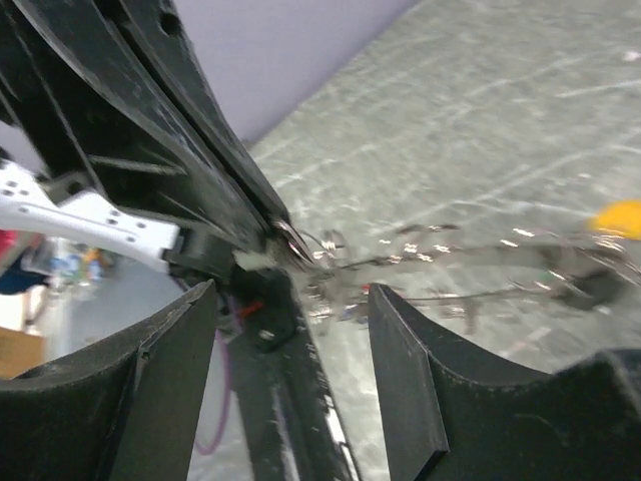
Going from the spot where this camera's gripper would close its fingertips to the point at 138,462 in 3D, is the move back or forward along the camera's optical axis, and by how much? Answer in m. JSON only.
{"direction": "back", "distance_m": 0.070}

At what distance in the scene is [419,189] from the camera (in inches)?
19.88

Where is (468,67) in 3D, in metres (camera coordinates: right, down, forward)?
(0.184, -0.215, 0.542)

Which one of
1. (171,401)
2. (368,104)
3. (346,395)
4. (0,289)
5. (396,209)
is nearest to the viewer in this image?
(171,401)

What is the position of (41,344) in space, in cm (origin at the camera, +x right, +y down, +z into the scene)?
(-174.2, 64.7, 265.4)

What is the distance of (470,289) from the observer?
1.378 feet

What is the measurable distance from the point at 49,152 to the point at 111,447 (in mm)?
139

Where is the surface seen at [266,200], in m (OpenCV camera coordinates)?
(-0.018, -0.013, 0.142)

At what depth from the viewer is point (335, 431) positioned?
436 mm

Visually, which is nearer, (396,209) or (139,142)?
(139,142)

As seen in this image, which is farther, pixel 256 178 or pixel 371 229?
pixel 371 229

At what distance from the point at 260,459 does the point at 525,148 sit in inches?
16.91

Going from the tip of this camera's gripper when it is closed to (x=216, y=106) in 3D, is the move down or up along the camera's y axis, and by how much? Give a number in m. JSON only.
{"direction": "up", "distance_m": 0.063}

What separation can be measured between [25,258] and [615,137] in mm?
1323

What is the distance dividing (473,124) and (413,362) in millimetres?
471

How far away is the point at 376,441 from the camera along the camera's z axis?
40.9cm

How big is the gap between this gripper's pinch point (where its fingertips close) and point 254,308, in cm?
42.6

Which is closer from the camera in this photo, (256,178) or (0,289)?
(256,178)

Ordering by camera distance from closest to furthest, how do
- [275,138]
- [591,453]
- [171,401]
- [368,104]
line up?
[591,453]
[171,401]
[368,104]
[275,138]

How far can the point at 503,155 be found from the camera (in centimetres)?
46.0

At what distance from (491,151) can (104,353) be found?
1.516 feet

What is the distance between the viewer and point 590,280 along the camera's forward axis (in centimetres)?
36.4

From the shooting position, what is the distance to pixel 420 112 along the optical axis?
1.820ft

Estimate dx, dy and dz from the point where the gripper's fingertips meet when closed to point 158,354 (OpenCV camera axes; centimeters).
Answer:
(-2.5, 0.6, -5.9)

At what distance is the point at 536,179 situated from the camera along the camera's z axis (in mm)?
428

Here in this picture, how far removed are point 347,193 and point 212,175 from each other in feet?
1.44

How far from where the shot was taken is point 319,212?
0.58 meters
